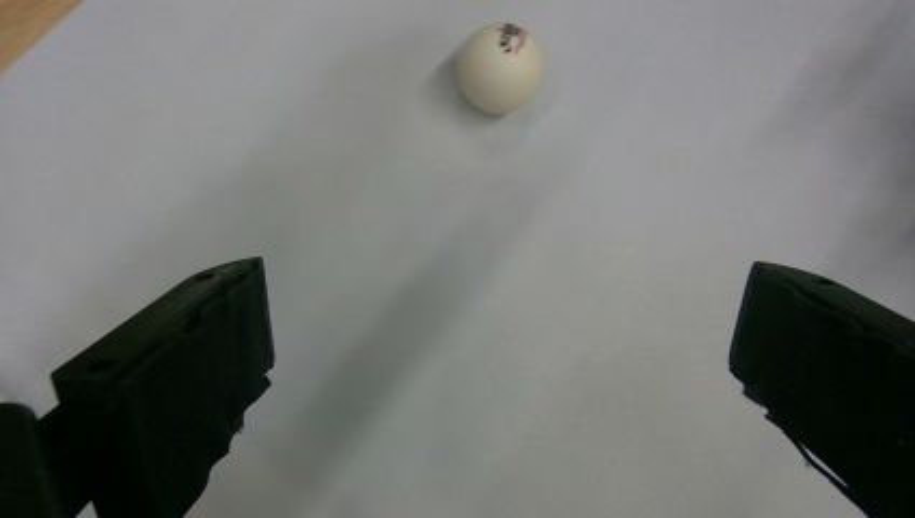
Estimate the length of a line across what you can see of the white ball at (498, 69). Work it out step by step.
True size ≈ 4.0 cm
Edges: (455, 78), (542, 61)
Size in the image = √((542 − 455)² + (78 − 61)²) = 89 px
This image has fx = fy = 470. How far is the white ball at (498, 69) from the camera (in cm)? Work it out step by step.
Distance from the camera = focal length × true size / size in the image = 470 × 4.0 / 89 = 21.1 cm
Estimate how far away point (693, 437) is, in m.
0.223
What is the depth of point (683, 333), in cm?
23.0
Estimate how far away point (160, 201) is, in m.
0.216
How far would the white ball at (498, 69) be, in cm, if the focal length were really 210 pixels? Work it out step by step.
Distance from the camera = focal length × true size / size in the image = 210 × 4.0 / 89 = 9.4 cm
